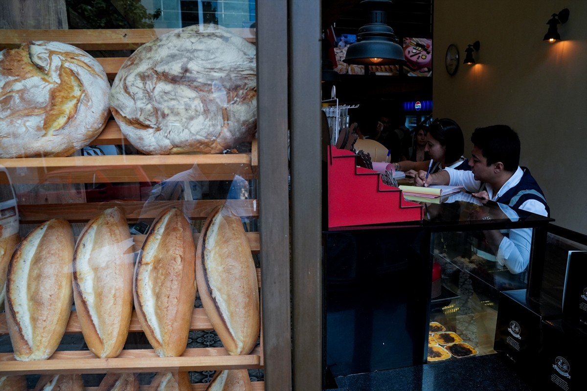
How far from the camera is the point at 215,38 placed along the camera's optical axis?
881 millimetres

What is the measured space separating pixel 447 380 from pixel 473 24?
6233 mm

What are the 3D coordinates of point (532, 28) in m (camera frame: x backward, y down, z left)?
(-4.82, -2.06, -2.96)

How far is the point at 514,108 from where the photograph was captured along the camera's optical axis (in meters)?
5.25

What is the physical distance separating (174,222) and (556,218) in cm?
486

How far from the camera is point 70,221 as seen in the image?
106cm

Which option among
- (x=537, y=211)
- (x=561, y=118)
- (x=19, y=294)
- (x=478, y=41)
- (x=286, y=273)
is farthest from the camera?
(x=478, y=41)

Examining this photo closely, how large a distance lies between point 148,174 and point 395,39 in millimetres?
2159

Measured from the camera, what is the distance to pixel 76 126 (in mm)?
915

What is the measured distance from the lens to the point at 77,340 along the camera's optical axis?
968 millimetres

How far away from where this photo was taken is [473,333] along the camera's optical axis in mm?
1575

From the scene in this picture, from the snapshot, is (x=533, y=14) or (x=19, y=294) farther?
(x=533, y=14)

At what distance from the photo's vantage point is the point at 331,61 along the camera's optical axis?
3.89m

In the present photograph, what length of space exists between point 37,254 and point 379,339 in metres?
1.13

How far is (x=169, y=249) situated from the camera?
99cm

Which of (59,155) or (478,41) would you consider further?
(478,41)

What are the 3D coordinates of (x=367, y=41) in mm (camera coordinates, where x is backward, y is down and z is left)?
(-2420, -953, -456)

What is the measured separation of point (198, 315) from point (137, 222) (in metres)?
0.31

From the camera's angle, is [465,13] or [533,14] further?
[465,13]

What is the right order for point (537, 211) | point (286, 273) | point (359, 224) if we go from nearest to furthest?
point (286, 273) → point (359, 224) → point (537, 211)

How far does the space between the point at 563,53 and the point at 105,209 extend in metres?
5.07

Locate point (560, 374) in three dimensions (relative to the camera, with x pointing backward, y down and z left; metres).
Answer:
(-1.23, 0.57, -0.84)

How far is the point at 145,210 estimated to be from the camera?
107cm
